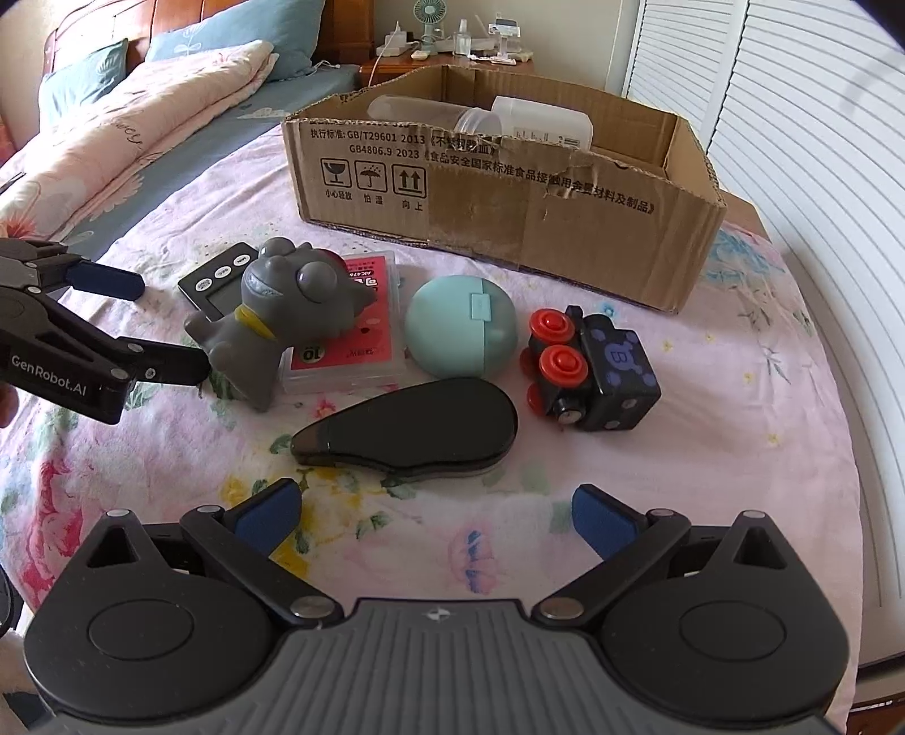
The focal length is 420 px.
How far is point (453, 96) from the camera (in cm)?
36.6
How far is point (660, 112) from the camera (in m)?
0.297
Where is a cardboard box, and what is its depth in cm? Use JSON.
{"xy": [623, 217], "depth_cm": 18.0}
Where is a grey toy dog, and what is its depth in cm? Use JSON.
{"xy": [300, 297], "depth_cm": 16.0}
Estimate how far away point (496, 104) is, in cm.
28.5
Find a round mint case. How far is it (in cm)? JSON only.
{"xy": [460, 320], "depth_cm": 18.0}
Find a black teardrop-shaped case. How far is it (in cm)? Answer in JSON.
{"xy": [447, 427], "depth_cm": 15.7}
